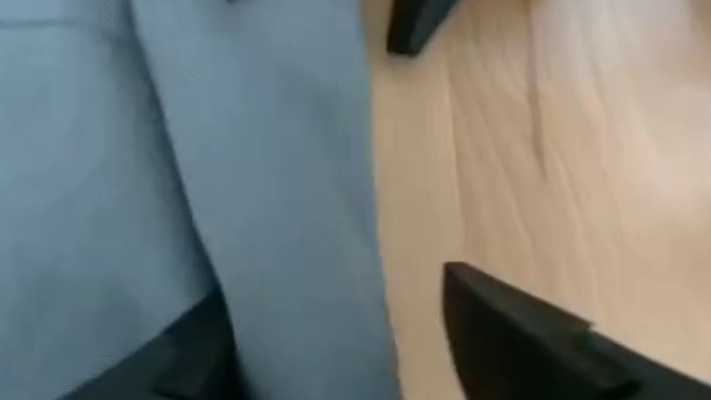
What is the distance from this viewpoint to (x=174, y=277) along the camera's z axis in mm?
101

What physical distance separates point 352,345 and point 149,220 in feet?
0.151

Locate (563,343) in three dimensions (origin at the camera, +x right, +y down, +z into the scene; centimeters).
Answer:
(2.7, 1.9, 7.3)

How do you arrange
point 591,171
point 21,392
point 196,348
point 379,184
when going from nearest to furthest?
1. point 196,348
2. point 21,392
3. point 379,184
4. point 591,171

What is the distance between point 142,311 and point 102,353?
0.41 inches

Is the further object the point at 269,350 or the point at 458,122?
the point at 458,122

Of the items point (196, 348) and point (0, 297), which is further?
point (0, 297)

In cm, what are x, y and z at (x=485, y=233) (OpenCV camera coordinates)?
(3.1, 0.8, 13.7)

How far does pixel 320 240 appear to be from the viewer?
0.089 metres

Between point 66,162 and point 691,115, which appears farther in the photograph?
point 691,115

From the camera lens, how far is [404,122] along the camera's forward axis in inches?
5.24

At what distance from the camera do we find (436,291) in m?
0.129

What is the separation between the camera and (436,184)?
0.439 ft

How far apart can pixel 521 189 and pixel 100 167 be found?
0.100m

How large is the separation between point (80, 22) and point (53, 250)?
0.046m

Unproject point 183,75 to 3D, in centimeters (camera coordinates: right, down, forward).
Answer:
(-3.0, -2.2, 9.2)

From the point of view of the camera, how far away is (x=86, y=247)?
99 millimetres

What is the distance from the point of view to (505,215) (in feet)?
0.458

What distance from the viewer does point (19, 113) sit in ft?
0.329

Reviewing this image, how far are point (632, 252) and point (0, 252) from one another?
15.0 cm

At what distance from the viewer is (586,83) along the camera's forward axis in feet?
0.510

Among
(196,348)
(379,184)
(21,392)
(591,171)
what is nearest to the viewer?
(196,348)
